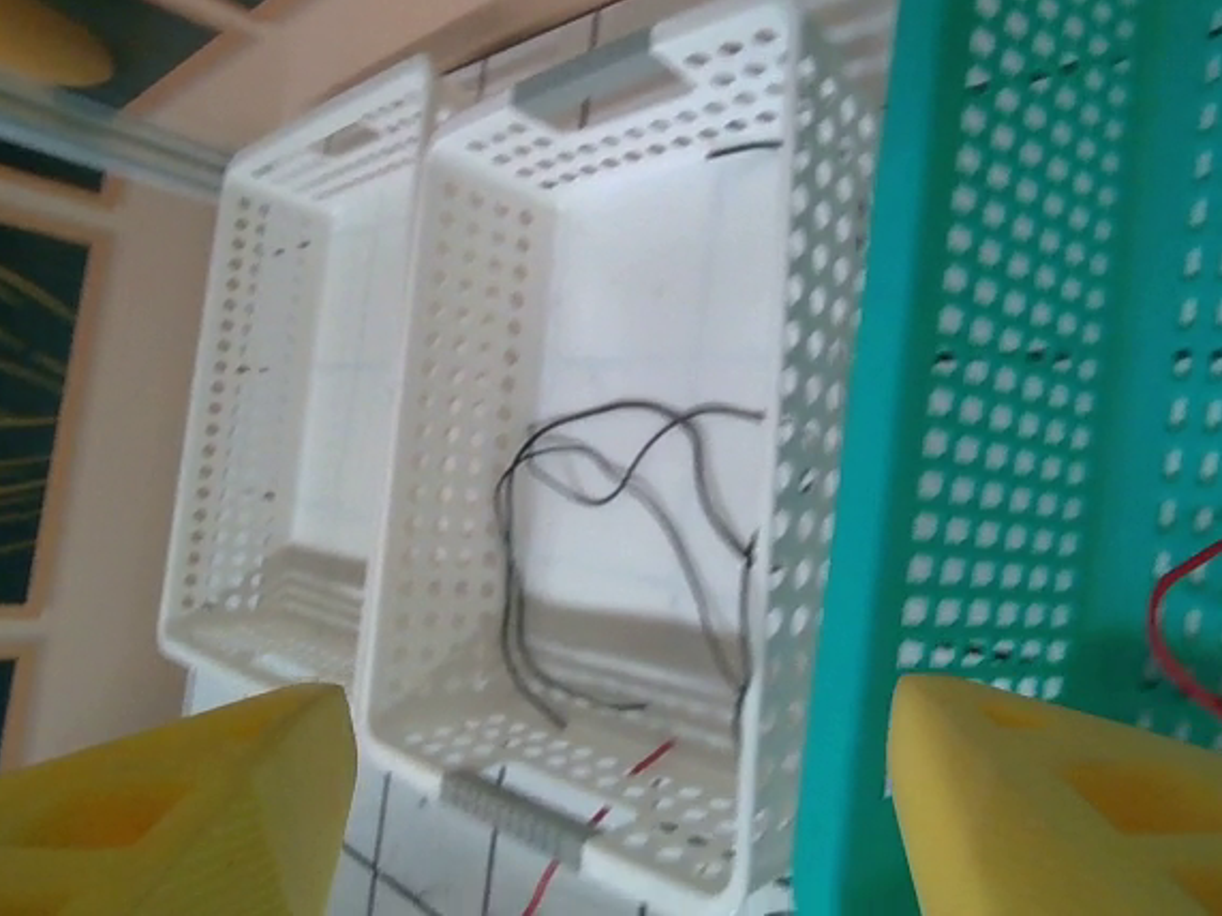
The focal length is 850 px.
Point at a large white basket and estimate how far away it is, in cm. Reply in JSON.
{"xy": [632, 253], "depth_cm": 41.3}
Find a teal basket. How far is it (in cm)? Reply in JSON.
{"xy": [1068, 392], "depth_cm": 24.5}
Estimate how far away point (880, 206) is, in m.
0.21
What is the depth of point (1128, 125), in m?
0.26
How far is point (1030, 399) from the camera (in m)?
0.23
